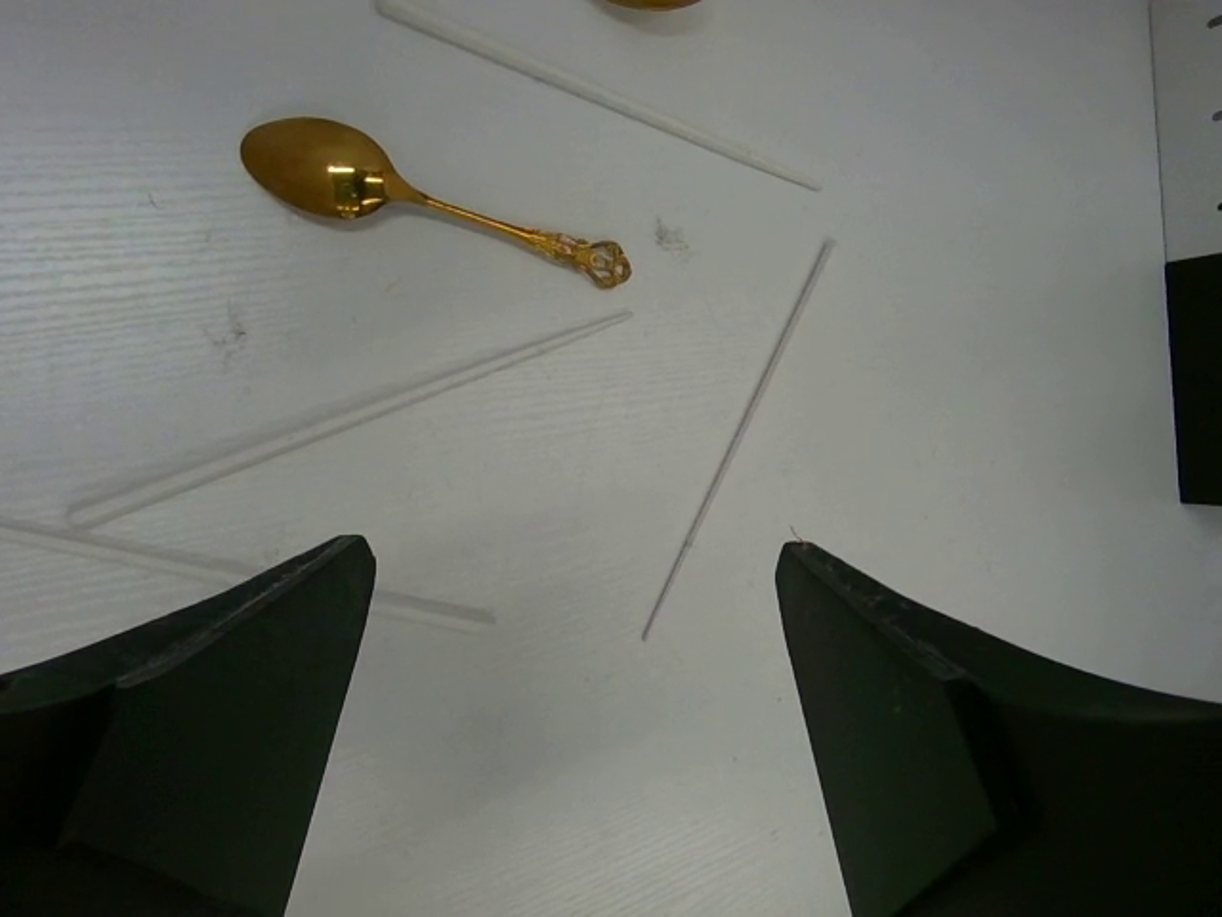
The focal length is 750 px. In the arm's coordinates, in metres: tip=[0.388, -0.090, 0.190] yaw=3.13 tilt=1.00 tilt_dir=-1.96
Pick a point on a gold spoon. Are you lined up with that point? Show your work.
Gold spoon: at (325, 167)
Going straight down, the gripper lands at: (380, 516)
Gap right in the picture ≈ -0.025 m
Gap up in the picture ≈ 0.130 m
Picture right, in the arm's axes = (cos(yaw), sin(yaw)) = (cos(3.13), sin(3.13)) = (-1.000, 0.012)
Picture up, in the arm's axes = (-sin(yaw), cos(yaw)) = (-0.012, -1.000)
Move = gap right × picture right + gap up × picture up = -0.025 × (-1.000, 0.012) + 0.130 × (-0.012, -1.000) = (0.023, -0.130) m
Target = tip + move = (0.388, -0.090) + (0.023, -0.130) = (0.411, -0.220) m
Distance to move = √(0.023² + (-0.130)²) = 0.132 m
Lined up (within 0.02 m)? 0.132 ≥ 0.02, so no
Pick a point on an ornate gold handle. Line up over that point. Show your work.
Ornate gold handle: at (600, 258)
Going straight down, the gripper lands at: (380, 516)
Gap right in the picture ≈ 0.095 m
Gap up in the picture ≈ 0.114 m
Picture right, in the arm's axes = (cos(yaw), sin(yaw)) = (cos(3.13), sin(3.13)) = (-1.000, 0.012)
Picture up, in the arm's axes = (-sin(yaw), cos(yaw)) = (-0.012, -1.000)
Move = gap right × picture right + gap up × picture up = 0.095 × (-1.000, 0.012) + 0.114 × (-0.012, -1.000) = (-0.096, -0.113) m
Target = tip + move = (0.388, -0.090) + (-0.096, -0.113) = (0.292, -0.203) m
Distance to move = √((-0.096)² + (-0.113)²) = 0.148 m
Lined up before moving (within 0.02 m)? 0.148 ≥ 0.02, so no
